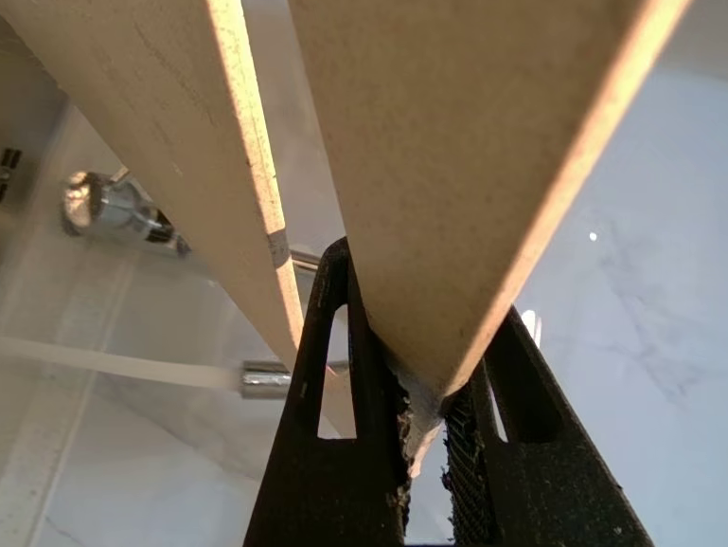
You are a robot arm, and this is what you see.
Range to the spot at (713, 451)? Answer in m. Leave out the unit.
0.555
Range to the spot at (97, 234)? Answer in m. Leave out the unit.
0.526
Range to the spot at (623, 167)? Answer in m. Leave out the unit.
0.622
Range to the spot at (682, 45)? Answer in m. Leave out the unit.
0.658
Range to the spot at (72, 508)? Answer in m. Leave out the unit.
0.545
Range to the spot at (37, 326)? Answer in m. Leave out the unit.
0.539
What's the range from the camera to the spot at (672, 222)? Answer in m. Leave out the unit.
0.608
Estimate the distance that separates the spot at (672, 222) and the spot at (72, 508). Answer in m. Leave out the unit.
0.631
